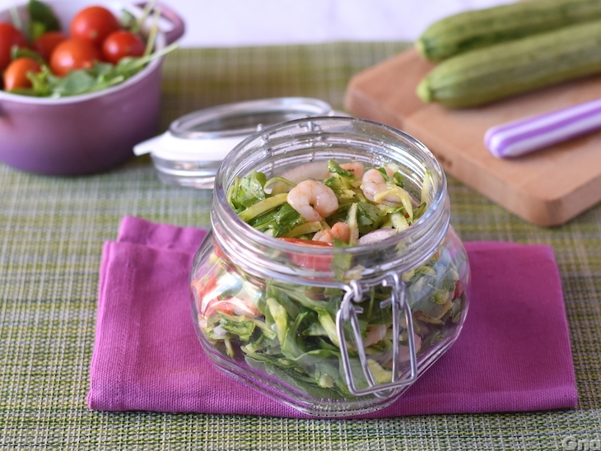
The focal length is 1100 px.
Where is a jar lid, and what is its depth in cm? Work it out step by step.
Position in the image: (219, 137)
Endpoints: (153, 163), (321, 100)
Span in the image = √((321 - 153)² + (163 - 100)²) = 179 px
Actual span ≈ 9.2 cm
Distance = focal length × actual span / span in the image = 1100 × 9.2 / 179 = 56.5 cm
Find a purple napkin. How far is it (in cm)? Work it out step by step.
Position in the image: (459, 381)
Endpoints: (97, 328), (568, 345)
Span in the image = √((568 - 97)² + (345 - 328)²) = 471 px
Actual span ≈ 20.7 cm
Distance = focal length × actual span / span in the image = 1100 × 20.7 / 471 = 48.3 cm
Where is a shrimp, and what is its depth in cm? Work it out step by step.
Position in the image: (313, 200)
Endpoints: (289, 192), (337, 207)
Span in the image = √((337 - 289)² + (207 - 192)²) = 50 px
Actual span ≈ 2.0 cm
Distance = focal length × actual span / span in the image = 1100 × 2.0 / 50 = 44.0 cm
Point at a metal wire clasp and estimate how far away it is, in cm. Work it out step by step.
Position in the image: (396, 327)
Endpoints: (373, 279), (379, 394)
Span in the image = √((379 - 373)² + (394 - 279)²) = 115 px
Actual span ≈ 4.4 cm
Distance = focal length × actual span / span in the image = 1100 × 4.4 / 115 = 42.1 cm
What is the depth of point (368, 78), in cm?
67.1
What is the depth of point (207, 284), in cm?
45.7
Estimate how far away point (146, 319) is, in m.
0.491
